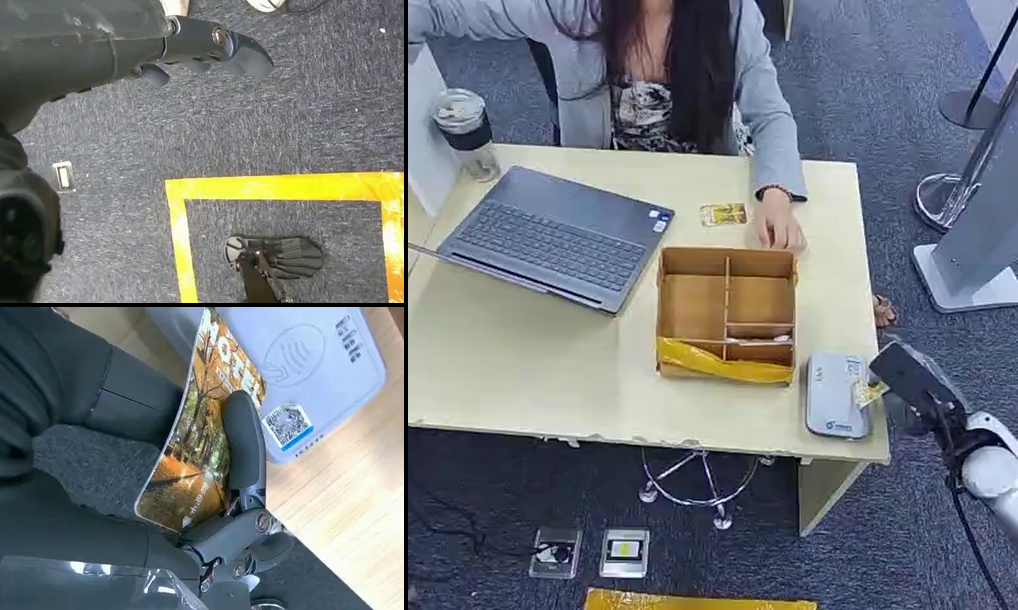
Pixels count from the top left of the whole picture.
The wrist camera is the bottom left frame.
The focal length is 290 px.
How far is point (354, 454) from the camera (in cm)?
21.5
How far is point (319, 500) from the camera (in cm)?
22.8
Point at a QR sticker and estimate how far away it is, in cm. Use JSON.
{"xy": [287, 426], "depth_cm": 16.1}
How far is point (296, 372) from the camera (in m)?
0.149
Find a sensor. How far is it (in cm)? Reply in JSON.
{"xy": [323, 360], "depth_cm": 14.9}
